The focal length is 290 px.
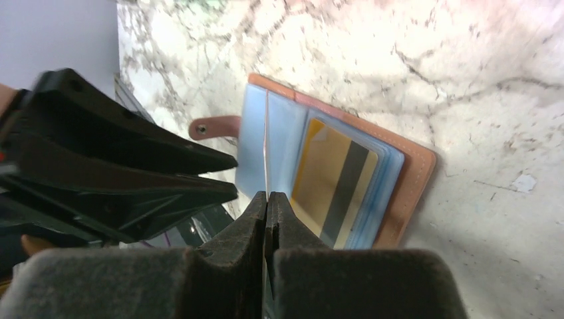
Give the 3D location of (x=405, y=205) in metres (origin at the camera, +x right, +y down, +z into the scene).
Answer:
(0.060, 0.022, 0.142)

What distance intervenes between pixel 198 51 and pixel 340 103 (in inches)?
8.08

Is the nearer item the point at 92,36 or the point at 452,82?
the point at 452,82

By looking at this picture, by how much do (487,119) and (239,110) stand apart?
0.640 ft

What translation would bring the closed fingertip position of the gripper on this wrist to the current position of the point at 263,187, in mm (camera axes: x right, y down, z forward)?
(-10, 2, 83)

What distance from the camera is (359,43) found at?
0.158 m

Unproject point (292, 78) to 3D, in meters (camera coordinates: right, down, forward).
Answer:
(0.006, -0.059, 0.204)

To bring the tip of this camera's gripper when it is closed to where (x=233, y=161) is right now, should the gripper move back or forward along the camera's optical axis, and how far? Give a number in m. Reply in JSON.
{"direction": "forward", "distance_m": 0.066}

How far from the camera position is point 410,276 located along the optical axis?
0.032m

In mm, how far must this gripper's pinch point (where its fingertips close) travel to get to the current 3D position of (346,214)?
48

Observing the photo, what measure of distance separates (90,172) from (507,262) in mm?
204

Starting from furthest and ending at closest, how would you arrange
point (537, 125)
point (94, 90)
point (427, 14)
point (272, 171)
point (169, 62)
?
point (169, 62) → point (272, 171) → point (94, 90) → point (427, 14) → point (537, 125)

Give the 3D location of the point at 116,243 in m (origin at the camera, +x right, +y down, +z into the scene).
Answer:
(-0.117, 0.057, 0.199)

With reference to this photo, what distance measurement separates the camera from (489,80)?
0.114m

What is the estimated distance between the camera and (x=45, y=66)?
0.574 meters

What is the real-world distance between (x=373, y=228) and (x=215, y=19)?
0.239 metres

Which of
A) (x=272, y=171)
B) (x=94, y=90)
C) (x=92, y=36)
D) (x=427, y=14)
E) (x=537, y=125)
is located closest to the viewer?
(x=537, y=125)

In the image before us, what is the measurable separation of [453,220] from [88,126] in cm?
20.6

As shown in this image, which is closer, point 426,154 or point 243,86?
point 426,154

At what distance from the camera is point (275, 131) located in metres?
0.211

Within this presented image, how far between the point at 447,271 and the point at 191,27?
350 mm

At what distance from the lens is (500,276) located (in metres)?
0.121

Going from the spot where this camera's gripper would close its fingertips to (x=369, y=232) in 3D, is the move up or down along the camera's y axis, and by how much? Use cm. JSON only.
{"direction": "down", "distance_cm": 2.1}

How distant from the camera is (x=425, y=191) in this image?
141 millimetres

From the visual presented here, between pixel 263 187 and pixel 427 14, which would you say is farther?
pixel 263 187

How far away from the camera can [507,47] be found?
0.109 metres

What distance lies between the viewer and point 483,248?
124mm
